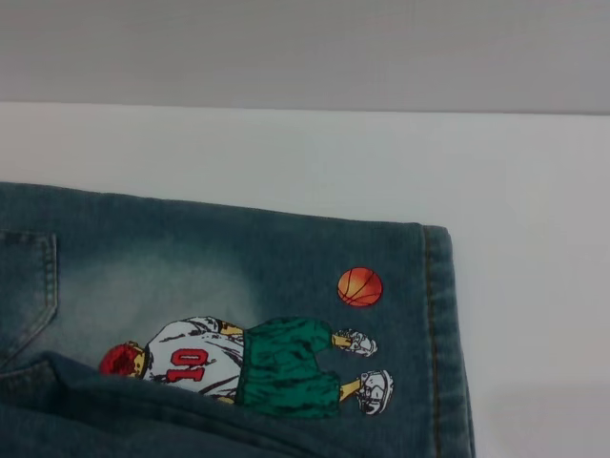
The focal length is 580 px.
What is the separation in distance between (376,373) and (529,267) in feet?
0.401

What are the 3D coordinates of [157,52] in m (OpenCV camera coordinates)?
(-0.114, -0.132, 0.432)

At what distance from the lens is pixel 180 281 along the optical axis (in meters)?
0.363

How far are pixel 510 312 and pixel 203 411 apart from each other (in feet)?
0.603

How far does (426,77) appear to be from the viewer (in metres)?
0.426

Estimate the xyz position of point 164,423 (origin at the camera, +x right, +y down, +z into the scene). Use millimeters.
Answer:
(-75, 98, 297)

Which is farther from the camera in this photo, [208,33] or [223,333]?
[208,33]

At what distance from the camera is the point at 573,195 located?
1.296 feet

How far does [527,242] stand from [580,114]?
13.6cm

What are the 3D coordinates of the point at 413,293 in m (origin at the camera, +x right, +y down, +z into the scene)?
(0.061, 0.038, 0.346)

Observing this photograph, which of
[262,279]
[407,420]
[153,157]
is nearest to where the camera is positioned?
[407,420]

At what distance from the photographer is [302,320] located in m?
0.342

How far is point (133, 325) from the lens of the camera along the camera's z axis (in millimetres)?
345

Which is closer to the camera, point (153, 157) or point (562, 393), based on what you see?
point (562, 393)

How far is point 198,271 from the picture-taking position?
14.43 inches

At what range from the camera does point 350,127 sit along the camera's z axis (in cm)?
45.5

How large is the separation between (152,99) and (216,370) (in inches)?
9.96

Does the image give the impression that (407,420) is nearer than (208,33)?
Yes

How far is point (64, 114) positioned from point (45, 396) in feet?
0.906

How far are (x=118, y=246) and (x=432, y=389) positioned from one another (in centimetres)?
21.6

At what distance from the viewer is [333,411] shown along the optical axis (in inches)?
12.04

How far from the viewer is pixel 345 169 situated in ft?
1.400

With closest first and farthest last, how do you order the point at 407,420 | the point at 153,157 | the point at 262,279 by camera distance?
the point at 407,420, the point at 262,279, the point at 153,157
